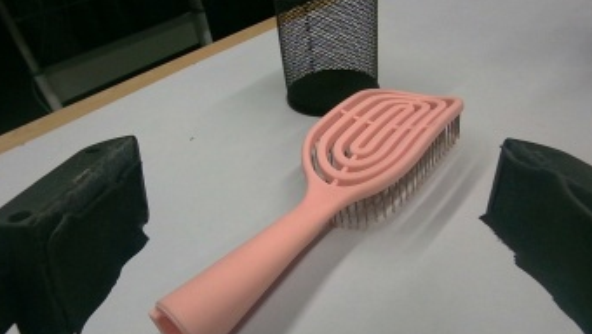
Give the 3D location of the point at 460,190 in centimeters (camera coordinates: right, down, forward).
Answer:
(9.9, 1.4, 22.8)

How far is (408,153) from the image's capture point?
0.690ft

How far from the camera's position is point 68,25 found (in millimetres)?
1548

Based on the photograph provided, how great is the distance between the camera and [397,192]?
0.741 feet

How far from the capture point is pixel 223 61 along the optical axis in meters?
0.461

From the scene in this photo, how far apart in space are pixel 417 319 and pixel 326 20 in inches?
8.25

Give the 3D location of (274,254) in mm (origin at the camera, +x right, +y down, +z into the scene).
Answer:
(-10, 40, 170)

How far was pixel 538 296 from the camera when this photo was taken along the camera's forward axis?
168 millimetres

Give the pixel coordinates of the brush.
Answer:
(340,195)

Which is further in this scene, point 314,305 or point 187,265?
point 187,265

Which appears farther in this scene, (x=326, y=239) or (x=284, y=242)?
(x=326, y=239)

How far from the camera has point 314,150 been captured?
230mm

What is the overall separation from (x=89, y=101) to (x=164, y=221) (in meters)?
0.314

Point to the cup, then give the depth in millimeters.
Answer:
(328, 39), 289 millimeters

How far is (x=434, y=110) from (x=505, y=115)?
8.5 cm

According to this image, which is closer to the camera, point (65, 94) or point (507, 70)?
point (507, 70)

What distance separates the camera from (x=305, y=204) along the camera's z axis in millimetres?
195

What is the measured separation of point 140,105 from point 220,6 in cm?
164.4

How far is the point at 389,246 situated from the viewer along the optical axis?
0.662 feet
